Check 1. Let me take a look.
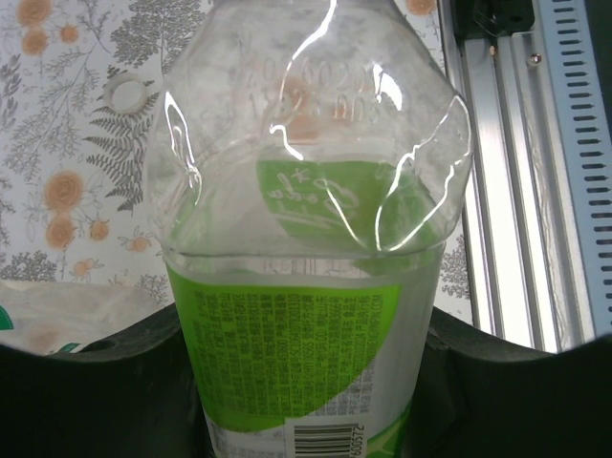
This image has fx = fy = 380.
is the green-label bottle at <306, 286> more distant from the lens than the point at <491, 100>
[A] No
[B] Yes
A
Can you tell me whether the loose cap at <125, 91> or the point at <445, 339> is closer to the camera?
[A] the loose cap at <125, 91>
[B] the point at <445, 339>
B
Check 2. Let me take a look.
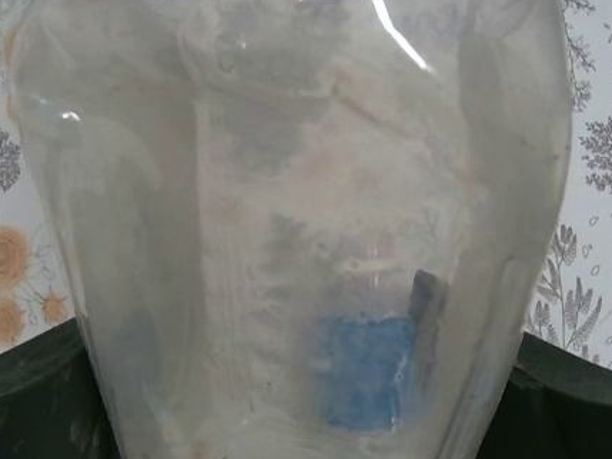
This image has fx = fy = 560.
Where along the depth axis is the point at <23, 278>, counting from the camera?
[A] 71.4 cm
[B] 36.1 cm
B
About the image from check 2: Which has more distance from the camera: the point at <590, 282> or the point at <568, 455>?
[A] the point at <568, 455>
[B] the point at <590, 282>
B
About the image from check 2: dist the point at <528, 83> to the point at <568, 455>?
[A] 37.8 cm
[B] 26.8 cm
B
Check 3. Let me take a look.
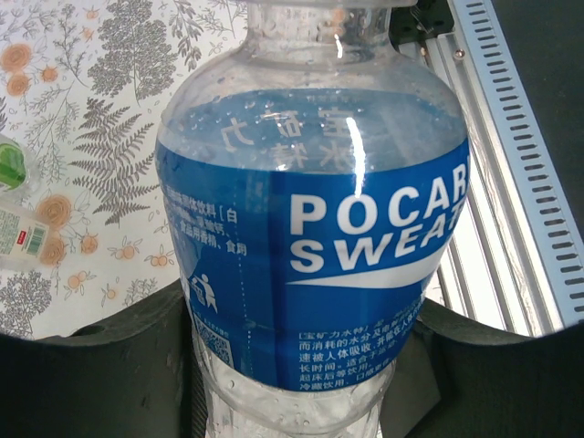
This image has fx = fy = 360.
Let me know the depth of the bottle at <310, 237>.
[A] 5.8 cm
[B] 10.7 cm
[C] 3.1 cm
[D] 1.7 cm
A
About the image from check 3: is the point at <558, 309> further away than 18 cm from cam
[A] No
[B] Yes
B
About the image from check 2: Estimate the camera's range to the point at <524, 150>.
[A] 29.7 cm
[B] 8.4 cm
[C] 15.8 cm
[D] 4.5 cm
A
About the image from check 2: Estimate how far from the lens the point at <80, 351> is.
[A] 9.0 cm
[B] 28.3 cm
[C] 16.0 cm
A
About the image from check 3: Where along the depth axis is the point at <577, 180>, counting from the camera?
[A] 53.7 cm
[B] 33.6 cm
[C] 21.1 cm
B
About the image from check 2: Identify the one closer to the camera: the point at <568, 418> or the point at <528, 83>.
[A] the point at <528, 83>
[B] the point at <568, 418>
B
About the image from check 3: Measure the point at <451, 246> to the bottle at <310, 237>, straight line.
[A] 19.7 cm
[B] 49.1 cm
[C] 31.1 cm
C
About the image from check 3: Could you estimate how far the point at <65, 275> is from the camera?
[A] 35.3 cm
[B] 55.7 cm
A
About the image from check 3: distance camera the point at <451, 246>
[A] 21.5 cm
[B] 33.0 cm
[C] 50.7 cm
B
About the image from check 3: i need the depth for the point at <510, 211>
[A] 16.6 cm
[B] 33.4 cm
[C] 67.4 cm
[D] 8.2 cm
B
